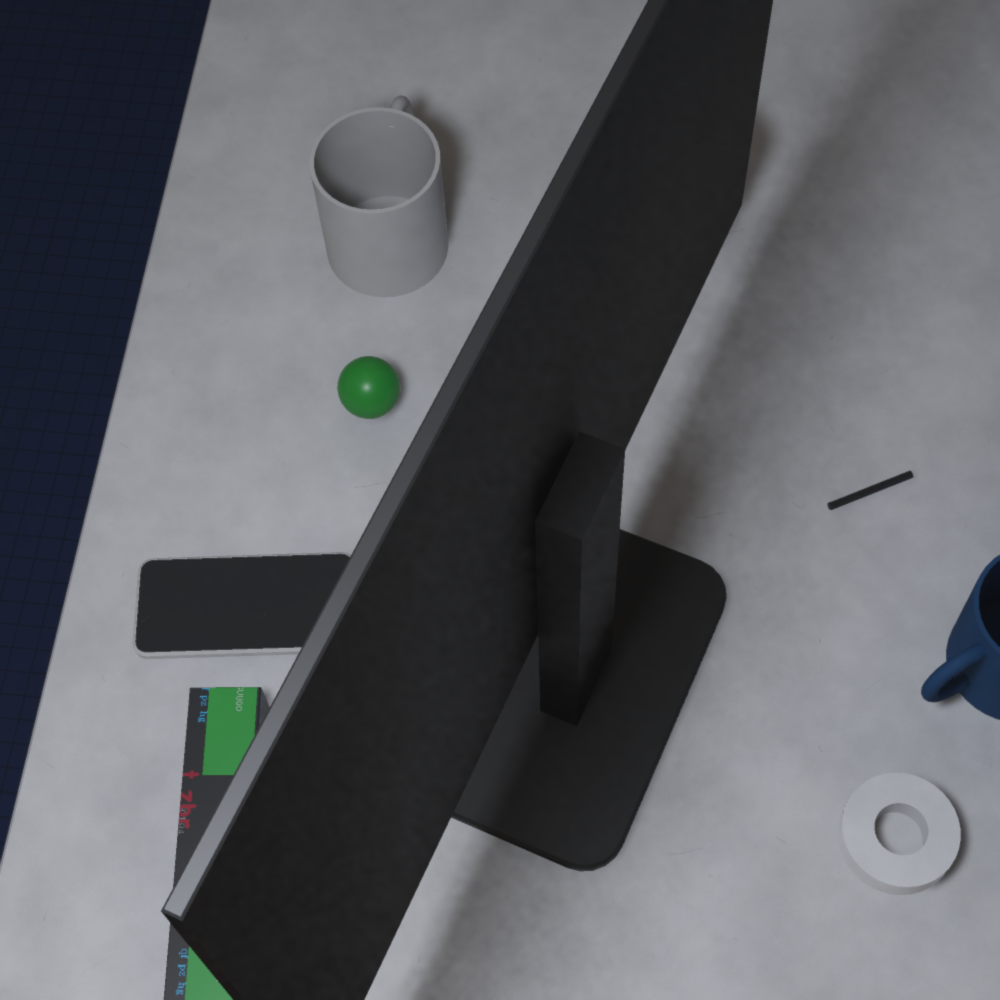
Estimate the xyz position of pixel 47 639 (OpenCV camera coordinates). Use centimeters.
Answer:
(-47.1, 14.5, 185.7)

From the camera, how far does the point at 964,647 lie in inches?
42.84

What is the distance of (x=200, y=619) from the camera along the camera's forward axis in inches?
45.37

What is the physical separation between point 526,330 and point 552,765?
446 millimetres

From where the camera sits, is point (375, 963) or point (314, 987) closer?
point (314, 987)

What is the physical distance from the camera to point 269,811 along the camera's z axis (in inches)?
24.55

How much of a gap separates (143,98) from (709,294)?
1136mm

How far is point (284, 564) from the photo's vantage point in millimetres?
1168

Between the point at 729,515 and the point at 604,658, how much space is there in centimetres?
14.2

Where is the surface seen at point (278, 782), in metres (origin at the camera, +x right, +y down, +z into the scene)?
(-0.077, 0.098, 0.621)

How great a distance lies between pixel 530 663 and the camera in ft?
3.708

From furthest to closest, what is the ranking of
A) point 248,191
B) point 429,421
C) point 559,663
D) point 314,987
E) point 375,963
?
point 248,191 > point 559,663 > point 375,963 > point 314,987 > point 429,421

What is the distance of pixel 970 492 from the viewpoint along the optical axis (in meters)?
1.186

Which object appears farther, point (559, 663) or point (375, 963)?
point (559, 663)

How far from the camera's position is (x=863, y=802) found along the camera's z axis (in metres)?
1.074

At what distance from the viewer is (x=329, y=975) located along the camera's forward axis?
819 millimetres

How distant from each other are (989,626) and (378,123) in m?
0.529
